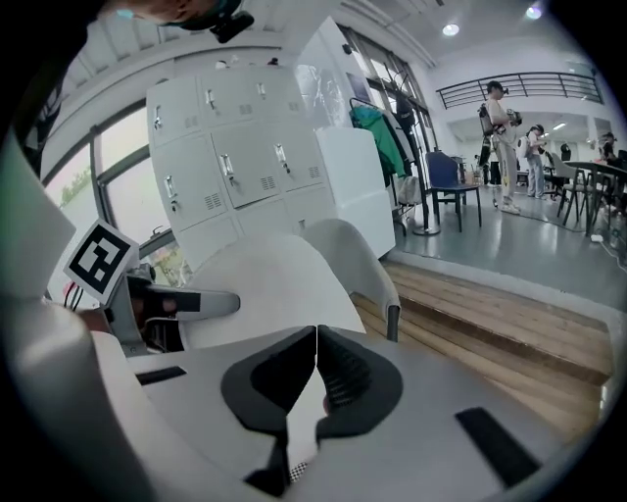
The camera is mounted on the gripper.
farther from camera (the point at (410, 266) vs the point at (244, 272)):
The point at (410, 266).
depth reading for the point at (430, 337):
63 cm.
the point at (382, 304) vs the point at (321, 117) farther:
The point at (321, 117).
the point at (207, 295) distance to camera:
13 cm.
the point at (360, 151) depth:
90 cm.
